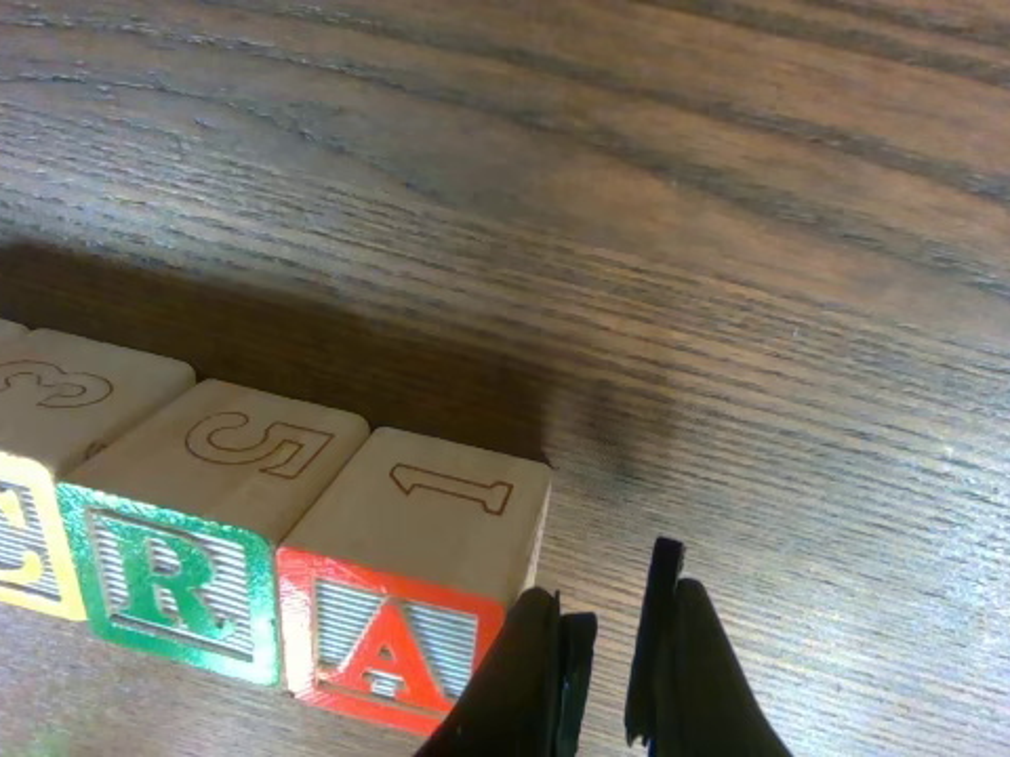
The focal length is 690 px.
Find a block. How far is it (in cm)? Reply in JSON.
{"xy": [184, 503], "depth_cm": 8.7}
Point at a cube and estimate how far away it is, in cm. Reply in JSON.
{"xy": [15, 413], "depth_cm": 9.4}
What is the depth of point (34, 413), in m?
0.094
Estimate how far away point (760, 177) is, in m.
0.084
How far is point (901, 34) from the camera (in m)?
0.075
